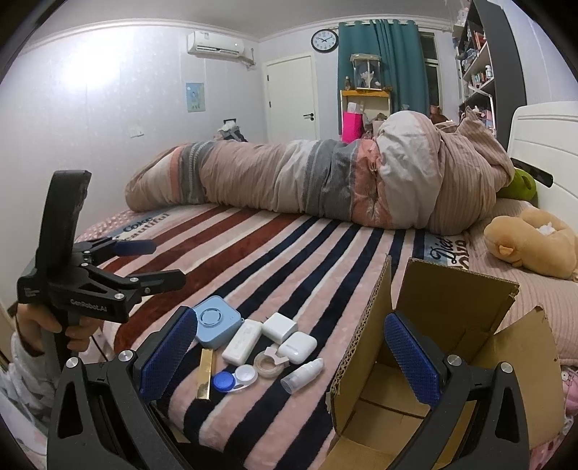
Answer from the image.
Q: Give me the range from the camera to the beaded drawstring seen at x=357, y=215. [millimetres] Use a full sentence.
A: No beaded drawstring in view, so I can't say.
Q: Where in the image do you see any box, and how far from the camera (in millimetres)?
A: x=455, y=325, 183 mm
